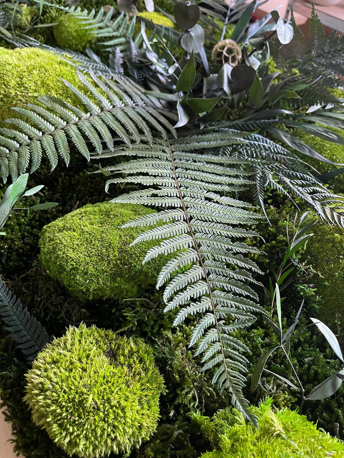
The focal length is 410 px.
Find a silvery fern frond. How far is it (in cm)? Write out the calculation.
Pixel: (198, 243)
Endpoints: (170, 135), (251, 419)
Size in pixels = √((251 - 170)² + (419 - 135)²) = 295 px
Real size ≈ 27.2 cm
Depth = focal length · real size / size in pixels = 410 · 27.2 / 295 = 37.8 cm
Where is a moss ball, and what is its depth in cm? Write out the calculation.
Pixel: (99, 252)
Endpoints: (41, 238), (160, 268)
Size in pixels = √((160 - 41)² + (268 - 238)²) = 123 px
Real size ≈ 11.5 cm
Depth = focal length · real size / size in pixels = 410 · 11.5 / 123 = 38.3 cm
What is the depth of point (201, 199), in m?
0.40
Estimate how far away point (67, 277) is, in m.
0.37
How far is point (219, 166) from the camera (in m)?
0.43
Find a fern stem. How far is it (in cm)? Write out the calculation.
Pixel: (199, 254)
Endpoints: (166, 139), (228, 379)
Size in pixels = √((228 - 166)² + (379 - 139)²) = 248 px
Real size ≈ 22.1 cm
Depth = focal length · real size / size in pixels = 410 · 22.1 / 248 = 36.5 cm
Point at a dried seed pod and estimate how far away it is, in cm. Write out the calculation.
Pixel: (226, 53)
Endpoints: (212, 52), (241, 53)
Size in pixels = √((241 - 212)² + (53 - 52)²) = 29 px
Real size ≈ 3.7 cm
Depth = focal length · real size / size in pixels = 410 · 3.7 / 29 = 52.3 cm
